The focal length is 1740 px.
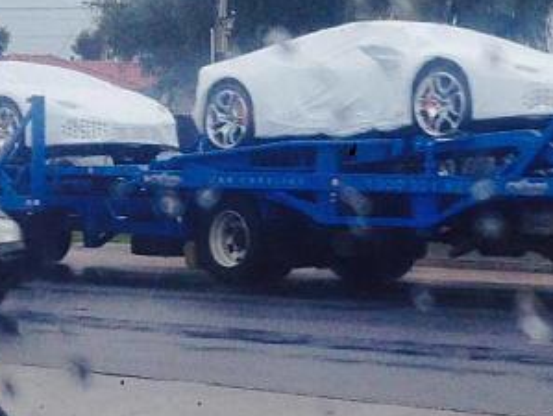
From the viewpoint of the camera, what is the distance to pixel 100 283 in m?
17.7

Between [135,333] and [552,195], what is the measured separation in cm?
399

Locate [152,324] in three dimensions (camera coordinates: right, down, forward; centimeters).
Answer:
(-95, 90, 1350)

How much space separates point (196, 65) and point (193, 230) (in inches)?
1033

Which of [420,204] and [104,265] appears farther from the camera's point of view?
[104,265]

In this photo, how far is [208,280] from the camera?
59.2 ft

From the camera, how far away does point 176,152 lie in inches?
751

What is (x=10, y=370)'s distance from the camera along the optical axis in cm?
1011

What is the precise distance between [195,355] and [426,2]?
95.8 feet

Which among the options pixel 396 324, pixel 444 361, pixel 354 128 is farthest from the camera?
pixel 354 128

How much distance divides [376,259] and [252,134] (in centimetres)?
175

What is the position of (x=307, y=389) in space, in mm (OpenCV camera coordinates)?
(178, 1024, 9878)

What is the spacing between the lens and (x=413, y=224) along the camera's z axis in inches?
626

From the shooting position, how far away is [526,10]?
134 ft

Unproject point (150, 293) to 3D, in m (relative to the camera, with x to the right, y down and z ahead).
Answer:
(-1.18, 0.80, 16.46)

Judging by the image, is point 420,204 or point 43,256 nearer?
point 420,204

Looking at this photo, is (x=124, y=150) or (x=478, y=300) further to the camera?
(x=124, y=150)

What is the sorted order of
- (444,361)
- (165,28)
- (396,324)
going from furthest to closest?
(165,28) > (396,324) > (444,361)

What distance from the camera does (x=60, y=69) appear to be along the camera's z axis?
779 inches

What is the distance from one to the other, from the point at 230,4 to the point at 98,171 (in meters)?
24.3

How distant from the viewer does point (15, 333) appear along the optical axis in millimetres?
12804

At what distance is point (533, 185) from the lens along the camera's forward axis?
48.7ft

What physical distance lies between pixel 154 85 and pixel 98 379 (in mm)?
35422
